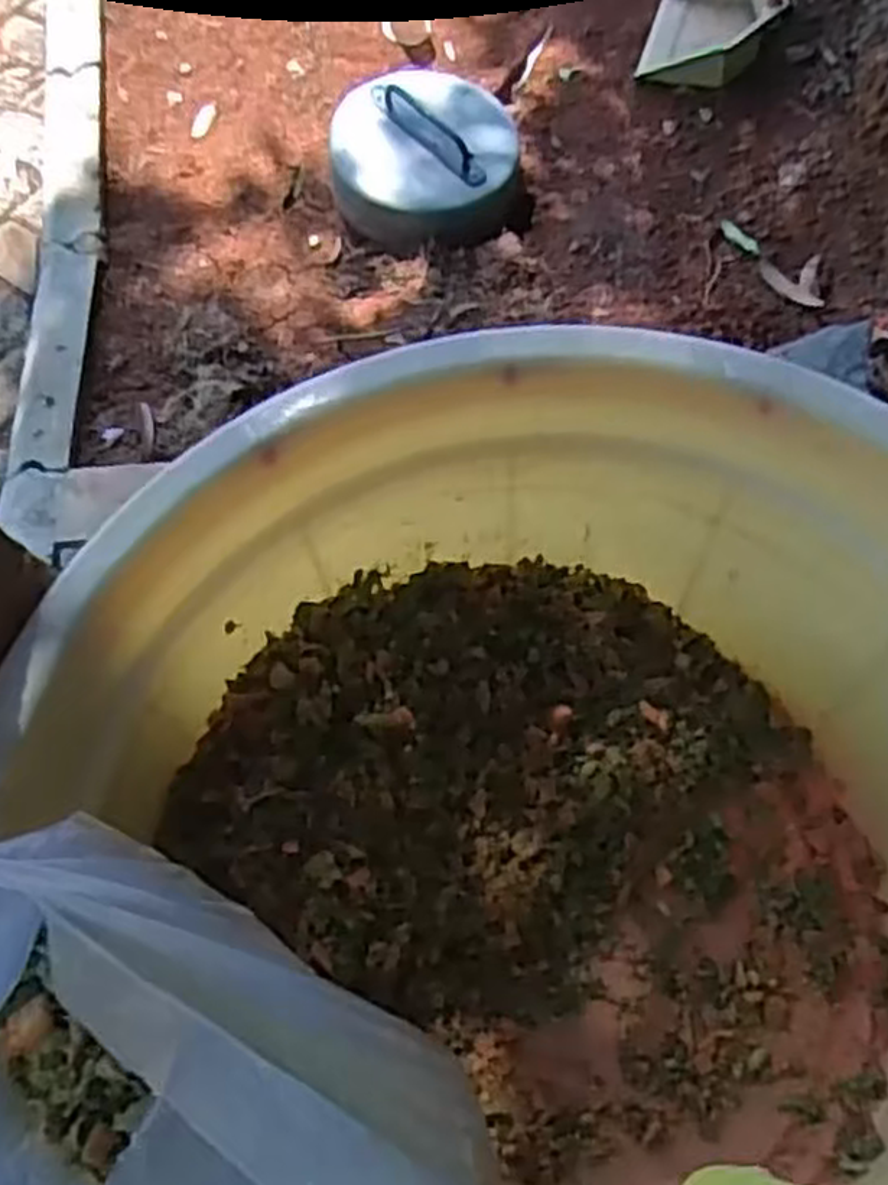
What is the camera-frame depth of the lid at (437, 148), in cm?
176.3
